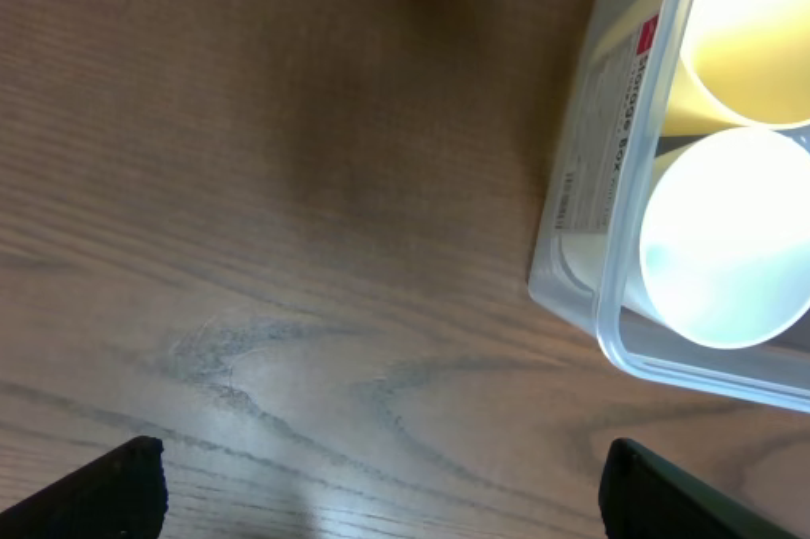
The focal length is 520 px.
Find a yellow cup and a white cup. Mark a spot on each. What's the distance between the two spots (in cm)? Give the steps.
Yellow cup: pixel (777, 62), depth ≈ 19.6 cm
White cup: pixel (731, 264), depth ≈ 18.9 cm
Gap across the image ≈ 8.1 cm
Depth gap = 19.6 - 18.9 = 0.7 cm
Total distance = √(gap across the image² + depth gap²) = √(8.1² + 0.7²) = 8.1 cm
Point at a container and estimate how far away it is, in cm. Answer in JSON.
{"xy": [809, 371], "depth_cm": 29.1}
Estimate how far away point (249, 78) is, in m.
0.241
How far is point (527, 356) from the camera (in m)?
0.273
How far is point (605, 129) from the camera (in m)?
0.186
